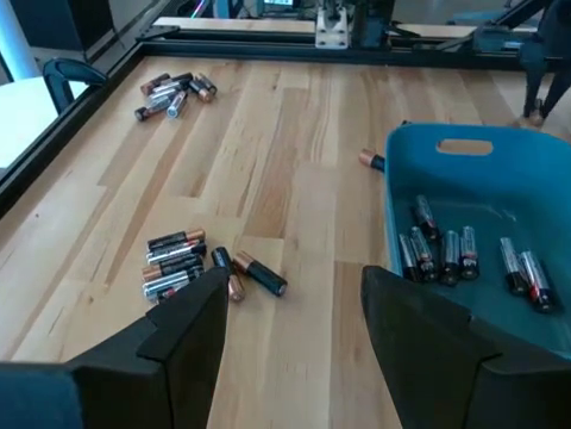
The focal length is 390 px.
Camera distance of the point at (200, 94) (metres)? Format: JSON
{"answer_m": 0.509}
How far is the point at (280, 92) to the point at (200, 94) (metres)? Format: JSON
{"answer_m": 0.108}
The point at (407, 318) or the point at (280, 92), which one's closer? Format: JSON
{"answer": "point at (407, 318)"}
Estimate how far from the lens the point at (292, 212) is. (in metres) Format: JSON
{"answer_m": 0.364}
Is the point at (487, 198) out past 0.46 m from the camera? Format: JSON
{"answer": false}
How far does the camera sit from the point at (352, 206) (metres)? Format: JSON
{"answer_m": 0.371}
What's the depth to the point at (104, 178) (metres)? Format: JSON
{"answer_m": 0.395}
